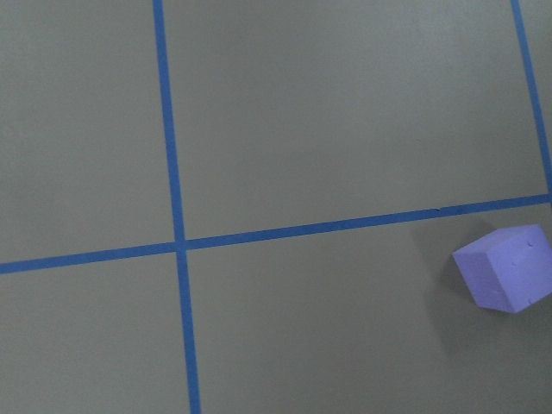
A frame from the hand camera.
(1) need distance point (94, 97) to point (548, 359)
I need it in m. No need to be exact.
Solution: 0.54
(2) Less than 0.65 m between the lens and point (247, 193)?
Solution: Yes.
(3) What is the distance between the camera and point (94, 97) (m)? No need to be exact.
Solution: 0.40
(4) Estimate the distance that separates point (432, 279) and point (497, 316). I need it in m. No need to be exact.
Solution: 0.08
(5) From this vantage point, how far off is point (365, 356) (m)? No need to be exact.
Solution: 0.40
